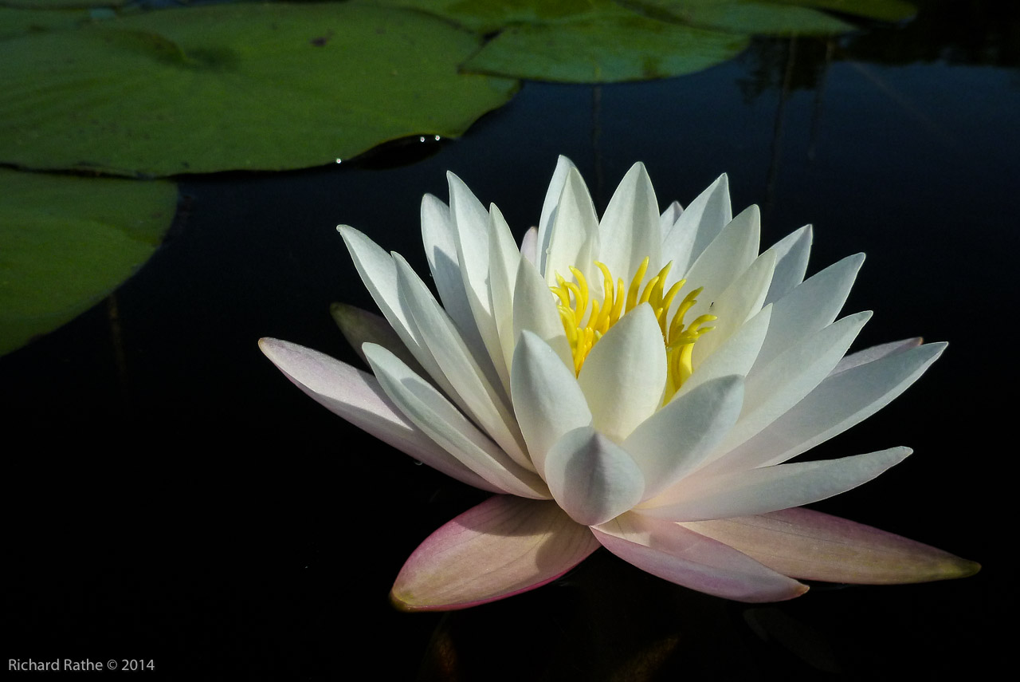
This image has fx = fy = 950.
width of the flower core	31 millimeters.
